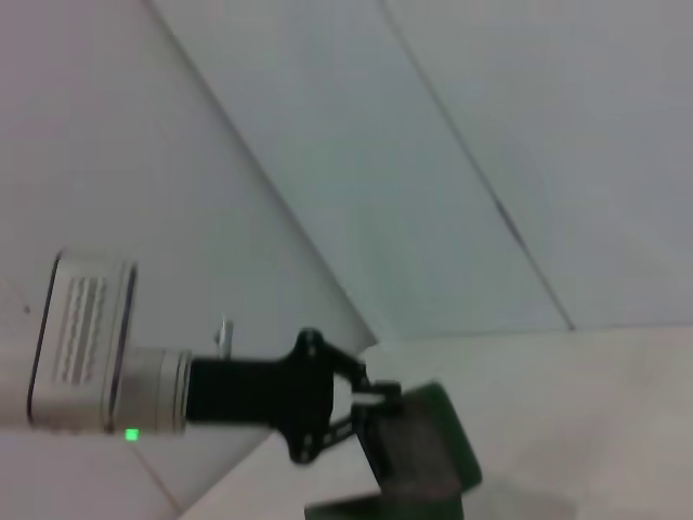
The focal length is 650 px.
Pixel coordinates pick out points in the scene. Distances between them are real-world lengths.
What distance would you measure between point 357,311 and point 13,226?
1.598 feet

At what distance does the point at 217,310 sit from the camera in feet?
3.06

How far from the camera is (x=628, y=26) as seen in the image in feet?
1.47

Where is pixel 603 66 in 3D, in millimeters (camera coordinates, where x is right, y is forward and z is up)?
(181, 479, 141)

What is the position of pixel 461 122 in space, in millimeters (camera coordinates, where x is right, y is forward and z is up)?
(101, 617, 130)

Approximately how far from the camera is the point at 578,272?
619mm

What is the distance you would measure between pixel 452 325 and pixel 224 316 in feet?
1.07

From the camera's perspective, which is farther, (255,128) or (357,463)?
(255,128)

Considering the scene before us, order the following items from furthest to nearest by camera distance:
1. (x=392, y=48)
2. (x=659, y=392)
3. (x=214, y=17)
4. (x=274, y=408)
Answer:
(x=214, y=17) > (x=392, y=48) > (x=659, y=392) > (x=274, y=408)

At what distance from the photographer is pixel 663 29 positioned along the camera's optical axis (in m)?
0.43

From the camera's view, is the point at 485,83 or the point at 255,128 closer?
the point at 485,83

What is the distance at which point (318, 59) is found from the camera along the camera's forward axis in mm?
718

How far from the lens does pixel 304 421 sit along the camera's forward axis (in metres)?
0.42

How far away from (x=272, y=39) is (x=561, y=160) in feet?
1.24

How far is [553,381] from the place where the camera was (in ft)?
2.02

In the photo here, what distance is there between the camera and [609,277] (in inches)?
23.51

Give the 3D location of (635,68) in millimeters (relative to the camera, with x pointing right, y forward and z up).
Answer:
(197, 463, 135)

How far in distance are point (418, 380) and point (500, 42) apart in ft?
1.37

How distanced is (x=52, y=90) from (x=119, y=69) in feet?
0.30

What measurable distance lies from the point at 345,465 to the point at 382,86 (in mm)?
419

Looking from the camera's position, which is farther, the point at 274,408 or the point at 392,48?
the point at 392,48

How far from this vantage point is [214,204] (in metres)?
0.94

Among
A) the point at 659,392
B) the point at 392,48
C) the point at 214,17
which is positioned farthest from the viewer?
the point at 214,17
